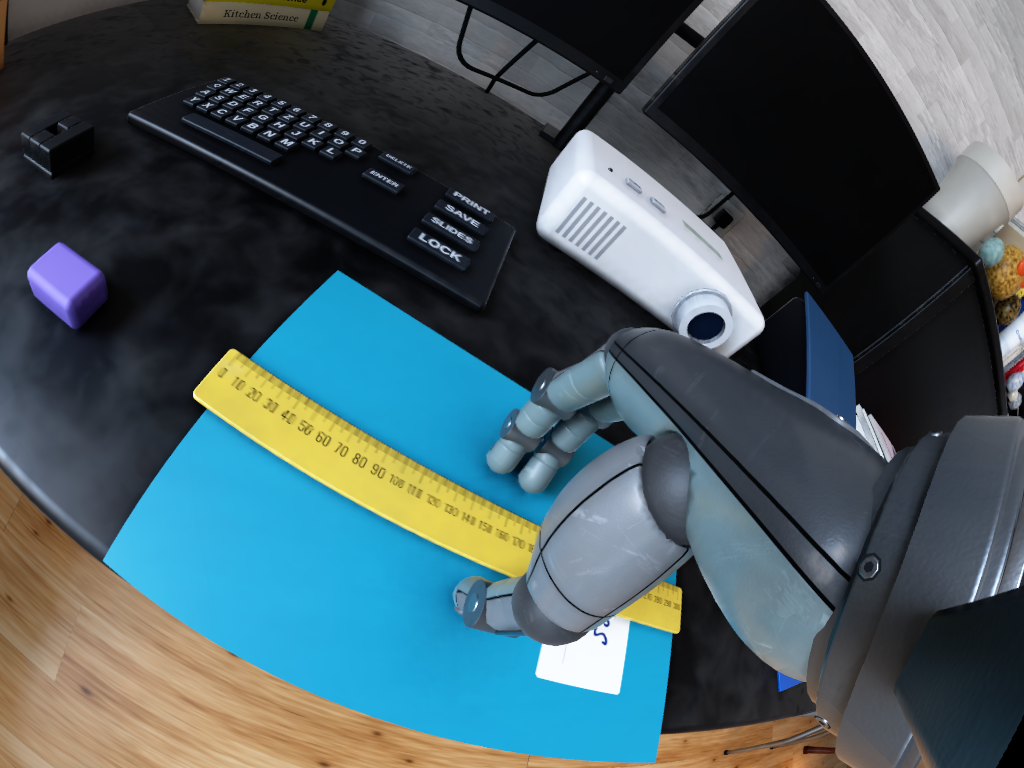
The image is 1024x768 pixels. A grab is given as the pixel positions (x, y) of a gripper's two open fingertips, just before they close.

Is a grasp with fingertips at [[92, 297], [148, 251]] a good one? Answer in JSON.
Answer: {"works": false, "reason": "finger_hits_object"}

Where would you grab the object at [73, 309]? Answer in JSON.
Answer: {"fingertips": [[38, 326], [99, 265]]}

